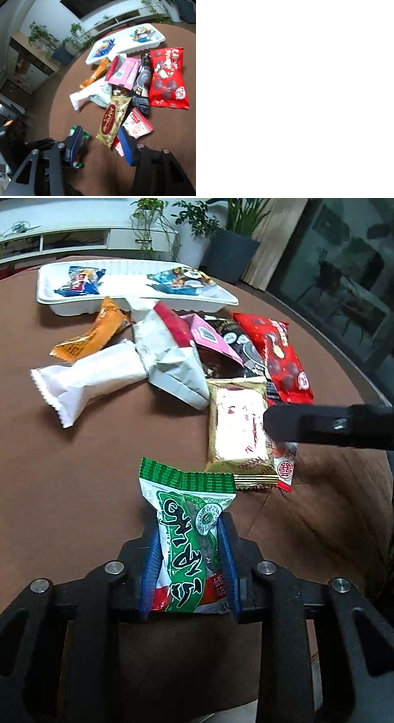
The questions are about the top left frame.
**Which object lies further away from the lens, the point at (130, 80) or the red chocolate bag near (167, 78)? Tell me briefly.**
The point at (130, 80), it's more distant.

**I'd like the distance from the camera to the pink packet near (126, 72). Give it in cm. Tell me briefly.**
It's 15.5 centimetres away.

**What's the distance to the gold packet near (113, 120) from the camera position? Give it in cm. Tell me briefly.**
13.6 centimetres from the camera.

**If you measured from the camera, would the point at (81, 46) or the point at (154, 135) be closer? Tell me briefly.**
The point at (154, 135) is closer to the camera.

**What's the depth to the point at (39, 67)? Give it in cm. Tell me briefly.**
The depth is 260.6 centimetres.

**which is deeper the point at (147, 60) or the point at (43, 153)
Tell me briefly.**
It's the point at (147, 60).

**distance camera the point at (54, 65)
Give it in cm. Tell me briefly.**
It's 258.7 centimetres away.

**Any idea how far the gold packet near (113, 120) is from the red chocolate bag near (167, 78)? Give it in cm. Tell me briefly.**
Around 10.7 centimetres, point to point.

